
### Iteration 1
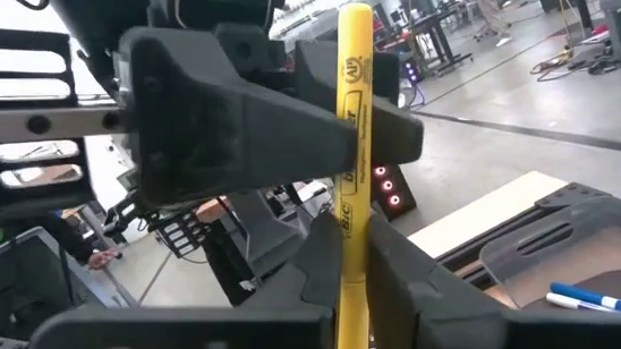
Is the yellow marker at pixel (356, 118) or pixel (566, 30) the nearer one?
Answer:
The yellow marker at pixel (356, 118), I think.
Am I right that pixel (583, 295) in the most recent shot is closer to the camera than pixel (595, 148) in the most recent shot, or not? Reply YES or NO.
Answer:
YES.
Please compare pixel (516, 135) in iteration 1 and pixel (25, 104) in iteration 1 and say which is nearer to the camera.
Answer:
That would be pixel (25, 104) in iteration 1.

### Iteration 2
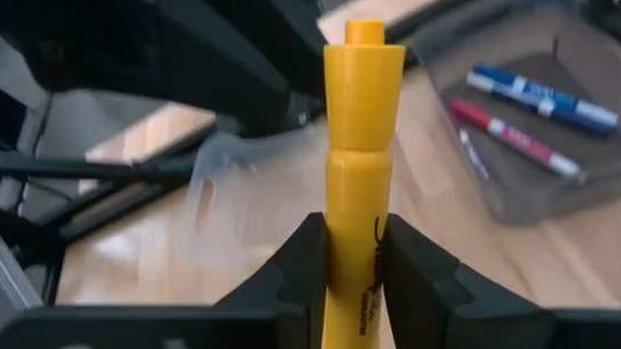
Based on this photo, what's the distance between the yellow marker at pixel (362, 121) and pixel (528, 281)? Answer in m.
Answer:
Looks like 0.26 meters.

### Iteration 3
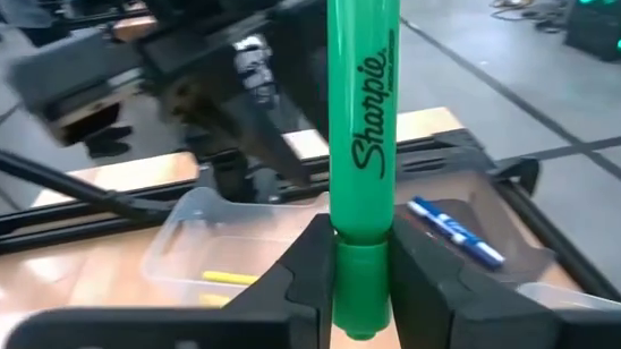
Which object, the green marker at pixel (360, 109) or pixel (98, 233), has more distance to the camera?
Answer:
Pixel (98, 233).
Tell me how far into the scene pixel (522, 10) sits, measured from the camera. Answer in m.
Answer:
3.54 meters, roughly.
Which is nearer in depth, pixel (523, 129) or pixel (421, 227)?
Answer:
Pixel (421, 227) is the nearer one.
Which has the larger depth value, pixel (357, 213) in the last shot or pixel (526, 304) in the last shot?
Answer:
Pixel (357, 213) in the last shot, it's more distant.
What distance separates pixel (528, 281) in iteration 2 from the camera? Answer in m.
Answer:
It's 0.27 meters away.
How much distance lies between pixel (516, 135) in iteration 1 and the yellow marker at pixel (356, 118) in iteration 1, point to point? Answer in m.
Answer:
Close to 3.27 meters.
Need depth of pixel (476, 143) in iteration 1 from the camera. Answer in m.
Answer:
It's 3.17 meters away.
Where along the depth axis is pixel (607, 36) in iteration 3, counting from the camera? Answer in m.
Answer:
Estimated at 2.61 meters.
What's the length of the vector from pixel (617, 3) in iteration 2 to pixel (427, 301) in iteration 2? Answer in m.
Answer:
About 0.44 meters.
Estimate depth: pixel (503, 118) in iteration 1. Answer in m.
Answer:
That's 3.32 meters.
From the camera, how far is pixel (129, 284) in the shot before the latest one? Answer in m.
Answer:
It's about 0.44 meters away.
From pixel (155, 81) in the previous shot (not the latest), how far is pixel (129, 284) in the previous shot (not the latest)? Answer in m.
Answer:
The distance is about 0.42 meters.
